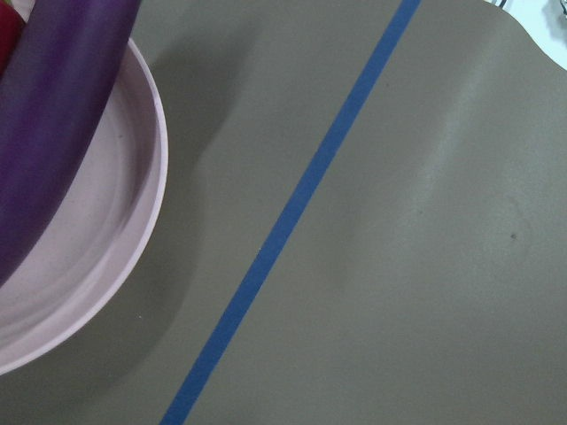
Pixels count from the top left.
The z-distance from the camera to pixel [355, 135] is 23.5 cm.
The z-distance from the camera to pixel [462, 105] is 24.7 cm.
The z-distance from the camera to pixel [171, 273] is 21.0 cm.
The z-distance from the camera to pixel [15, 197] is 16.4 cm.
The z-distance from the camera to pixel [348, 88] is 23.8 cm.
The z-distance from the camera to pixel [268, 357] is 21.2 cm.
